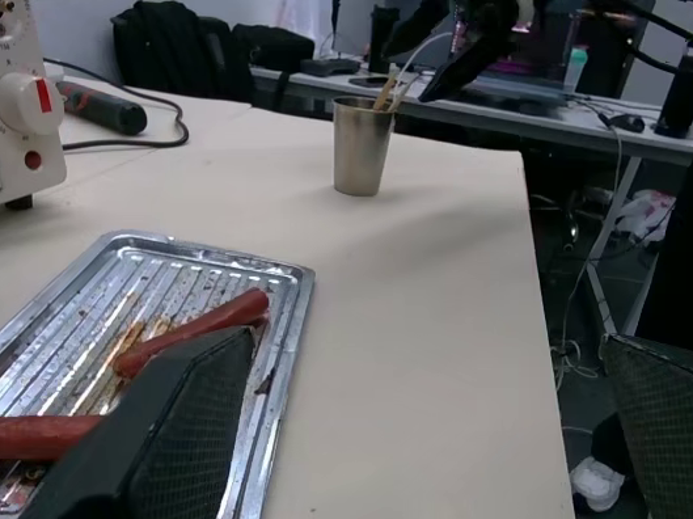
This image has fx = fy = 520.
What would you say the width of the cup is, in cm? 5.0 cm
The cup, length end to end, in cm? 9.7 cm
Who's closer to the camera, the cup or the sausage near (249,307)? the sausage
